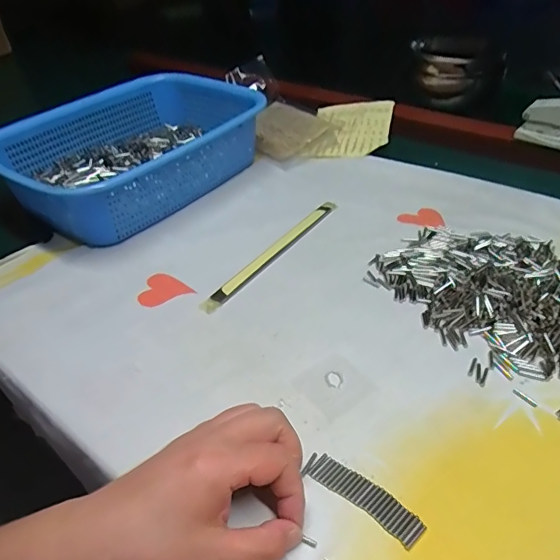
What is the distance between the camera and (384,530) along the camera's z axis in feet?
0.776

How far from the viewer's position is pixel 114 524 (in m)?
0.203

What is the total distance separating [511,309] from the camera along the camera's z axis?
0.350 metres

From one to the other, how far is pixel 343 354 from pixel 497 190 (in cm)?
27.8

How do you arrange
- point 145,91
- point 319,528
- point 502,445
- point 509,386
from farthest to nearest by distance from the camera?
point 145,91 → point 509,386 → point 502,445 → point 319,528

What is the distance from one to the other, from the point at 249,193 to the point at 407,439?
343 mm

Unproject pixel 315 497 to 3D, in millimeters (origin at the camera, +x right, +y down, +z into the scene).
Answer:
(21, 127, 252)

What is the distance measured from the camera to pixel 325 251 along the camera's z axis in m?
0.443

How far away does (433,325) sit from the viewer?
356 millimetres

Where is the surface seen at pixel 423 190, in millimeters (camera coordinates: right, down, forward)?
(155, -92, 503)

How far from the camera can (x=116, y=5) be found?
3.830 feet

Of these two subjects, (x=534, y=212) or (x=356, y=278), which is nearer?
(x=356, y=278)

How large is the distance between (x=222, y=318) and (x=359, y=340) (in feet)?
0.380

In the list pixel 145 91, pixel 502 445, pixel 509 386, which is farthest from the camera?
pixel 145 91

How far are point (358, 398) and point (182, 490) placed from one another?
14.3cm

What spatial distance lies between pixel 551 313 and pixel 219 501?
28.2 cm

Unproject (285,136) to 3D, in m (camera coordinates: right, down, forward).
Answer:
(0.008, -0.177, 0.609)

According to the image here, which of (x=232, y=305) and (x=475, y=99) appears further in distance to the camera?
(x=475, y=99)

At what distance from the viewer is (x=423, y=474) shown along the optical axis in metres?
0.262

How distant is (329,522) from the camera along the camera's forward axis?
24.1cm

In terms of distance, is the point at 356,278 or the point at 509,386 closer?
the point at 509,386

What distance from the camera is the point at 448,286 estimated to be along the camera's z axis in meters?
0.382
